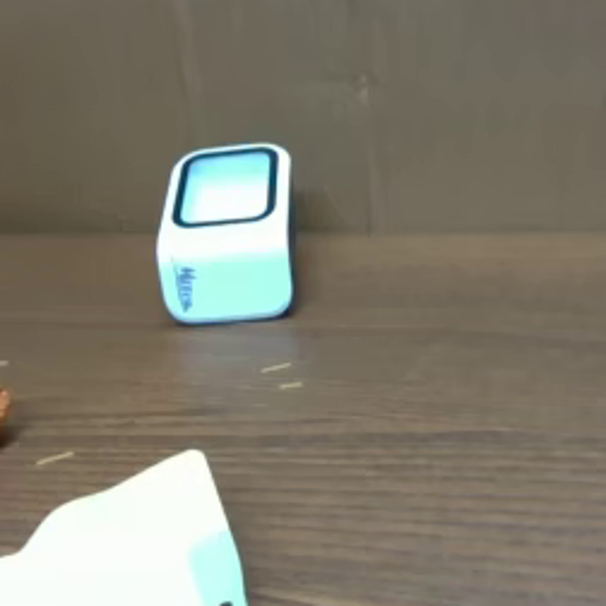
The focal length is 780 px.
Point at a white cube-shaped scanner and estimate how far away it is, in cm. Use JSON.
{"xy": [227, 241], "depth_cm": 51.7}
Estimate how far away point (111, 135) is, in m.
0.697
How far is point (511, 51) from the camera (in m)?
0.555
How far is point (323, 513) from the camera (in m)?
0.361
